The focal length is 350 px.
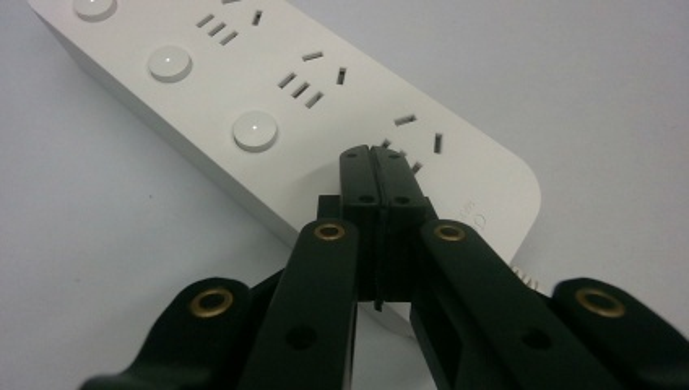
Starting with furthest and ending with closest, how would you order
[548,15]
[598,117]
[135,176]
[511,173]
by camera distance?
[548,15]
[598,117]
[135,176]
[511,173]

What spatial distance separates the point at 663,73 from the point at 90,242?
281 mm

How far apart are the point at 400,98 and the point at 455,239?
0.067 meters

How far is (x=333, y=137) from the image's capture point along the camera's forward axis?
0.117 meters

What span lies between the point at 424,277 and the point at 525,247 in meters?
0.089

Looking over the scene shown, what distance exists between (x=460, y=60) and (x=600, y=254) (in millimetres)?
110

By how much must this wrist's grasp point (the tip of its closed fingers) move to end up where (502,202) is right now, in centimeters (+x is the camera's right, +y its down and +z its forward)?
(4.0, 0.0, 0.0)

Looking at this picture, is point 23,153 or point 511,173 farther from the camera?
point 23,153

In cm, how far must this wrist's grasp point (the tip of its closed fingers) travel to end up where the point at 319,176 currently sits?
2.0

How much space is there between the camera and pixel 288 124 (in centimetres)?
11.9

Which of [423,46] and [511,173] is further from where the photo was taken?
[423,46]

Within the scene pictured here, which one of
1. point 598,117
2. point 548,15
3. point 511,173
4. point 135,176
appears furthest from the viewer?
point 548,15

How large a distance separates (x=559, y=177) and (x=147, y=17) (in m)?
0.184

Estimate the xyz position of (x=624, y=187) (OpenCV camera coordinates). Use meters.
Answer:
(0.125, -0.003, 0.156)

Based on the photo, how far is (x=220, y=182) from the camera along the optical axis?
5.16 inches

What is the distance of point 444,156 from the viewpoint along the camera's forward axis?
116mm

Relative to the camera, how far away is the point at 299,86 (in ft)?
0.410

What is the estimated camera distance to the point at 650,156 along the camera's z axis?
164 mm

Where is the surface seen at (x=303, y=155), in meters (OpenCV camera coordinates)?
(-0.013, -0.013, 0.114)

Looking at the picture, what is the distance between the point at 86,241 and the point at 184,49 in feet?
0.265

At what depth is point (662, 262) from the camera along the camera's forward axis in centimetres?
14.4

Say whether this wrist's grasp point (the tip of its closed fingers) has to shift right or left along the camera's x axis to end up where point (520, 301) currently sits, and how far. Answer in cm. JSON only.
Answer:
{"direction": "right", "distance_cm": 1.9}

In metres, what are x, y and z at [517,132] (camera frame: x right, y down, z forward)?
(0.081, -0.030, 0.165)

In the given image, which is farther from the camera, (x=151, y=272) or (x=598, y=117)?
(x=598, y=117)

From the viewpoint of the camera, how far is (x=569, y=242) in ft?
0.476

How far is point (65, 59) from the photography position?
0.544 ft

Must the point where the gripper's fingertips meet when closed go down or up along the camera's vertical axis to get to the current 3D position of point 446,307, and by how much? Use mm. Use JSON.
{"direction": "down", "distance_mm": 19}
